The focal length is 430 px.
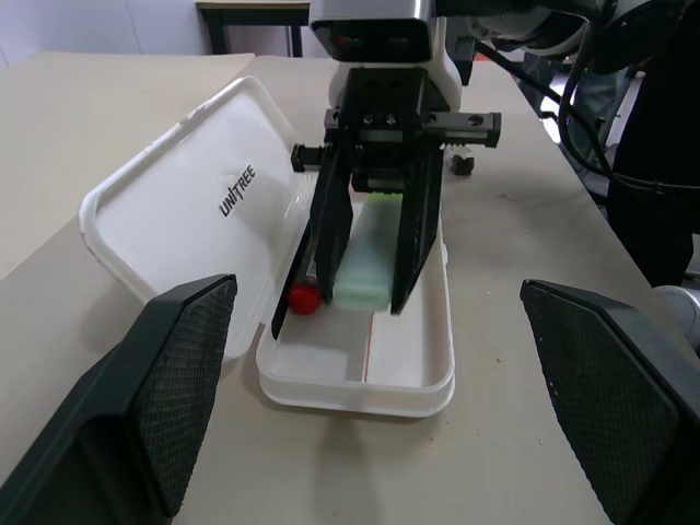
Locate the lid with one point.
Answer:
(207, 208)

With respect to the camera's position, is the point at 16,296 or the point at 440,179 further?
the point at 16,296

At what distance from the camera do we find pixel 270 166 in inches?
10.18

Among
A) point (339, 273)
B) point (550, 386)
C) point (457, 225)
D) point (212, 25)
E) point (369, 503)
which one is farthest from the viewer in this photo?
point (212, 25)

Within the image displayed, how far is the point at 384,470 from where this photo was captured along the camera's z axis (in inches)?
6.34

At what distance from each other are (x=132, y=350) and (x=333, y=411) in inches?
5.14

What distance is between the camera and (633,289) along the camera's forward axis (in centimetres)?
24.5

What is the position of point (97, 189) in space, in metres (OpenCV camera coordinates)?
(-0.088, -0.026, 0.150)

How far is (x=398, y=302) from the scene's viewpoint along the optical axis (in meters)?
0.180

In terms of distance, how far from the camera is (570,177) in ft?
1.163

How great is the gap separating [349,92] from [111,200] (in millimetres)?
104

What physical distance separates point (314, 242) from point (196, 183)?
2.38 inches

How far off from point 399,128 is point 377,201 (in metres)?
0.056

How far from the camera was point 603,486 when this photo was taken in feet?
0.230

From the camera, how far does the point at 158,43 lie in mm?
904

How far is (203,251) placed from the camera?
184 millimetres

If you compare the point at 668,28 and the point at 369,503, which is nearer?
the point at 369,503

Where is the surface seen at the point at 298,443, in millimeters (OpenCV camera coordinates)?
(-20, 71, 171)
